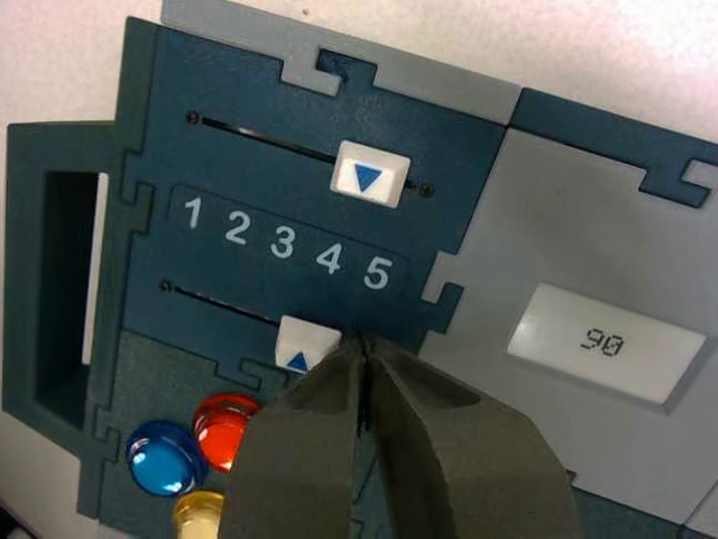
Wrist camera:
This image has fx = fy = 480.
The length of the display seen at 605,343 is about 4.9 centimeters.
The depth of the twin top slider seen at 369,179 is 12.0 centimeters.
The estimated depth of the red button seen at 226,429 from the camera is 16.4 centimeters.
